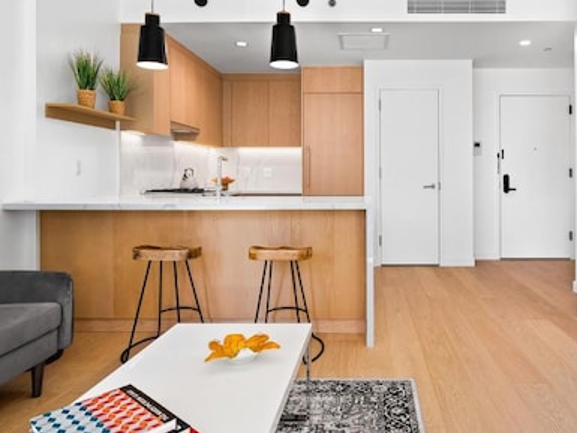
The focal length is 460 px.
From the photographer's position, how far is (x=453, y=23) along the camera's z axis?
384 cm

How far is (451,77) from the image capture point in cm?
515

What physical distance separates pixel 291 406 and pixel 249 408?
94 centimetres

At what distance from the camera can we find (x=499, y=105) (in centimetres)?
533

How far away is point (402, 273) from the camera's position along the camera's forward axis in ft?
16.7

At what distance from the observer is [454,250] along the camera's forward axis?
5.32 metres

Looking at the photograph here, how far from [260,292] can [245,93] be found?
3665 millimetres

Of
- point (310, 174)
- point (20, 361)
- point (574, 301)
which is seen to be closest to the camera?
point (20, 361)

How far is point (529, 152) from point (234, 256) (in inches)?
161

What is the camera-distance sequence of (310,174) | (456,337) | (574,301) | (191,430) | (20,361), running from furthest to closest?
(310,174)
(574,301)
(456,337)
(20,361)
(191,430)

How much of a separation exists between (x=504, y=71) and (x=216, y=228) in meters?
4.22

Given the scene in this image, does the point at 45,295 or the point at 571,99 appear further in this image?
the point at 571,99

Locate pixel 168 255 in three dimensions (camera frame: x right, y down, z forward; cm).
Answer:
(-70, 22, 293)

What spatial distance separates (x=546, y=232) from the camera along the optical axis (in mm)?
5407

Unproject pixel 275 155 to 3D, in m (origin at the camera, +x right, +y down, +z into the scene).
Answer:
(-0.16, -0.88, 6.47)

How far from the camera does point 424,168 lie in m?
5.33

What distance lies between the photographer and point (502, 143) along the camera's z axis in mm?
5367

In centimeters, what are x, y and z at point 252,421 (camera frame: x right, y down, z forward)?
(-9, 55, 132)

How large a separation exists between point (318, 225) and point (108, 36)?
2.60 m

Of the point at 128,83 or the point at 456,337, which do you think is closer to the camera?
the point at 456,337

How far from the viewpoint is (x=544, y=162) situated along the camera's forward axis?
530cm

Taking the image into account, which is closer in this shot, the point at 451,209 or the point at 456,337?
the point at 456,337

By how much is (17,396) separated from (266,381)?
1702mm
